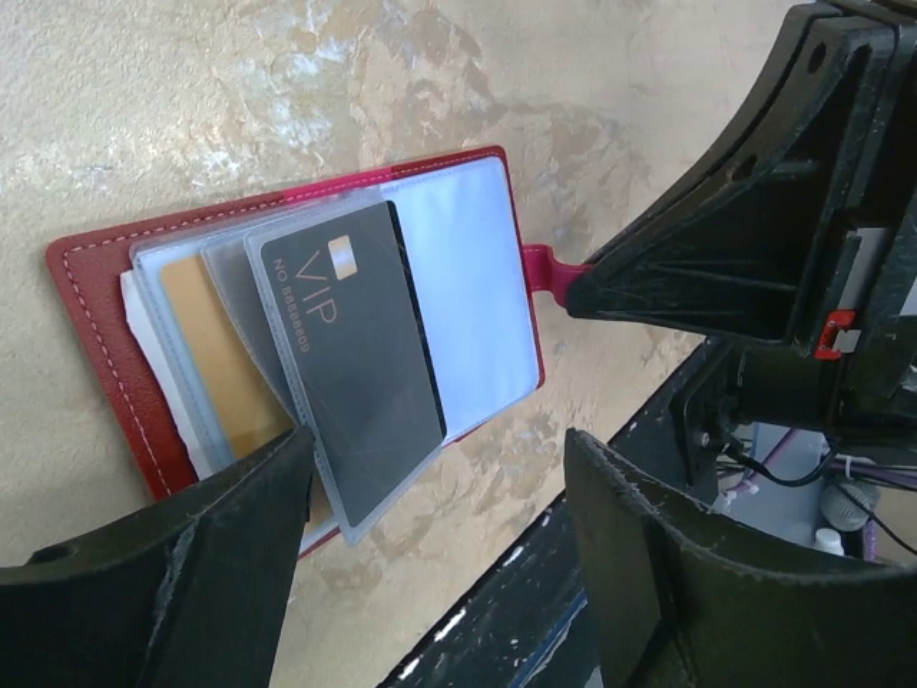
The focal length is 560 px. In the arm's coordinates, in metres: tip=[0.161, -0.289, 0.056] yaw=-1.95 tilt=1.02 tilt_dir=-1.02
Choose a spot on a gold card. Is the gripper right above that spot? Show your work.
Gold card: at (215, 359)
Where the gripper would land: (375, 424)
Gap right in the image ≈ -0.043 m
Gap up in the image ≈ 0.023 m
Image right, in the arm's axes = (cos(yaw), sin(yaw)) = (cos(-1.95), sin(-1.95)) = (-0.370, -0.929)
Image up, in the arm's axes = (-sin(yaw), cos(yaw)) = (0.929, -0.370)
Move = gap right * image right + gap up * image up = -0.043 * (-0.370, -0.929) + 0.023 * (0.929, -0.370) = (0.037, 0.031) m
Goal = tip + move = (0.161, -0.289) + (0.037, 0.031) = (0.198, -0.258) m
Length of the move = sqrt(0.037^2 + 0.031^2) = 0.048 m
Lined up (within 0.02 m)? 0.048 >= 0.02, so no
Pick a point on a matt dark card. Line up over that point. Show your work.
Matt dark card: at (358, 344)
Where the gripper would land: (375, 424)
Gap right in the image ≈ -0.006 m
Gap up in the image ≈ 0.025 m
Image right, in the arm's axes = (cos(yaw), sin(yaw)) = (cos(-1.95), sin(-1.95)) = (-0.370, -0.929)
Image up, in the arm's axes = (-sin(yaw), cos(yaw)) = (0.929, -0.370)
Move = gap right * image right + gap up * image up = -0.006 * (-0.370, -0.929) + 0.025 * (0.929, -0.370) = (0.025, -0.004) m
Goal = tip + move = (0.161, -0.289) + (0.025, -0.004) = (0.186, -0.293) m
Length of the move = sqrt(0.025^2 + (-0.004)^2) = 0.025 m
Lined up before the move (within 0.02 m)? 0.025 >= 0.02, so no
